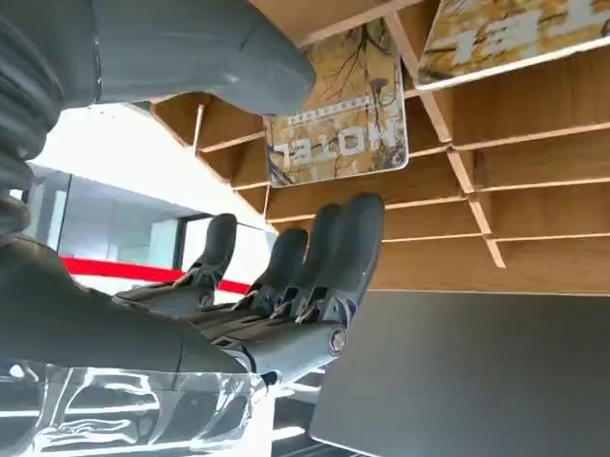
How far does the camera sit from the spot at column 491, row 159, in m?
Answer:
The spot at column 491, row 159 sits about 0.147 m away.
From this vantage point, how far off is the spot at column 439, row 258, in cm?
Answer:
20.9 cm from the camera.
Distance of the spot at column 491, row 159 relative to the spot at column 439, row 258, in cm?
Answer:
About 7.4 cm apart.
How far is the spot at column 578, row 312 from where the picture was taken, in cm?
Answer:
Somewhere near 22.4 cm.
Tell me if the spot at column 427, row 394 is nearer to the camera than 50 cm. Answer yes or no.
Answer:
yes
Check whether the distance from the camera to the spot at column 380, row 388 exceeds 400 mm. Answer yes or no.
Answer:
no
